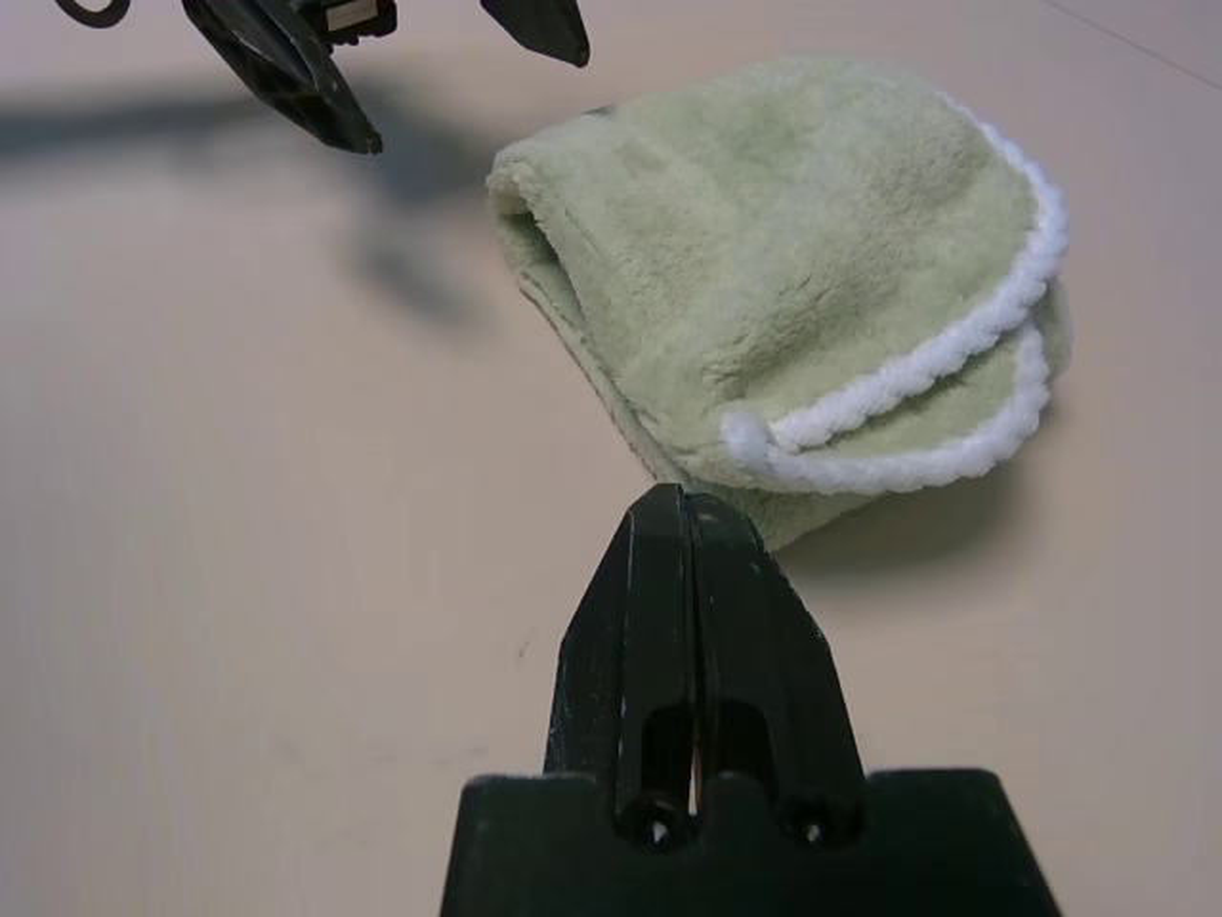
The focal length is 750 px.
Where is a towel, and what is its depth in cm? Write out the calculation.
Pixel: (791, 258)
Opposite edges: (582, 366), (1060, 193)
Apparent span = sqrt((1060 - 582)^2 + (366 - 193)^2) = 508 px
Real span ≈ 13.6 cm
Depth = focal length * real span / apparent span = 750 * 13.6 / 508 = 20.1 cm
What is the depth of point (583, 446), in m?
0.213
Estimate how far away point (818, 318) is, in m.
0.183
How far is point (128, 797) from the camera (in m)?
0.152
